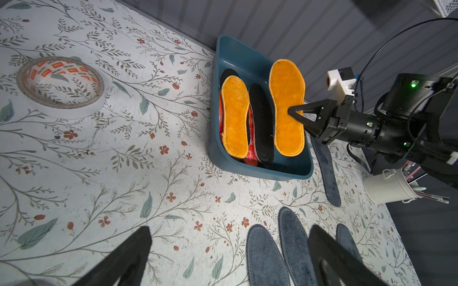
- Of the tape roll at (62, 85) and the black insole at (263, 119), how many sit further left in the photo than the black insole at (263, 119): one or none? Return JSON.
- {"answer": "one"}
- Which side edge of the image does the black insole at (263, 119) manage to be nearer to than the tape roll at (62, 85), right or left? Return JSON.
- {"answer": "right"}
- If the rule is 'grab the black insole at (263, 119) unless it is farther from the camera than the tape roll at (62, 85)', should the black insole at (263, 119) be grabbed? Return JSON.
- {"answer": "no"}
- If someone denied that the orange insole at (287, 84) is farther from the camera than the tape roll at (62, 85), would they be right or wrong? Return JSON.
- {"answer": "wrong"}
